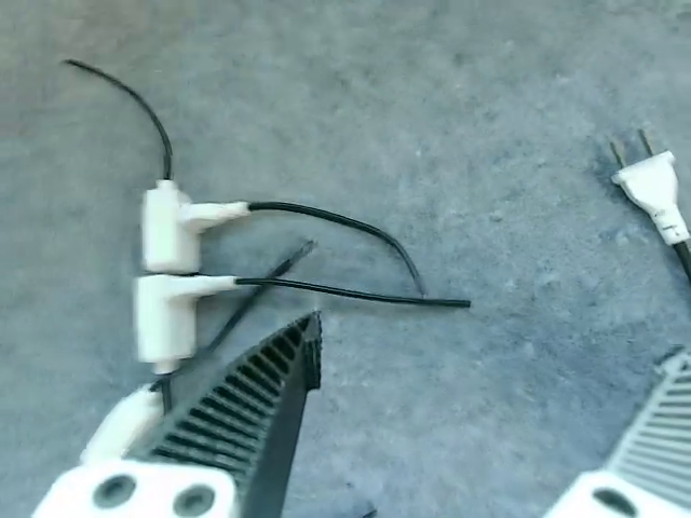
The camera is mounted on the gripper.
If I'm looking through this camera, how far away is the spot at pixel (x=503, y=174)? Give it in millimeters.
272 millimeters

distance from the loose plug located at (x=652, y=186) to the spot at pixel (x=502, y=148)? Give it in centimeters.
7.6 centimeters

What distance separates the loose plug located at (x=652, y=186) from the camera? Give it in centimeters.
24.0 centimeters

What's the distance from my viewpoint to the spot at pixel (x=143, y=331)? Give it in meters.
0.276 meters

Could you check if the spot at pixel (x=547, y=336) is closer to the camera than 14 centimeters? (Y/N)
N

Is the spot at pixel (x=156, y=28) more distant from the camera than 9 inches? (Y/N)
Y

